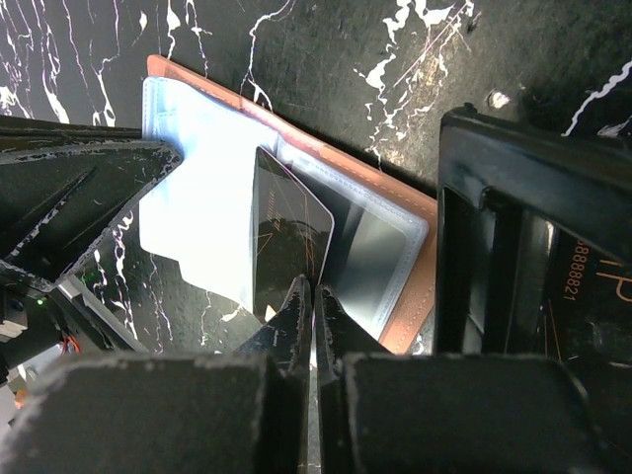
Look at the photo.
The side offset from the fingertips to the dark card at (x=292, y=226) works out to 0.9 centimetres to the left.
The dark card at (x=292, y=226) lies ahead of the gripper tips, along the gripper axis, by 2.0 centimetres.
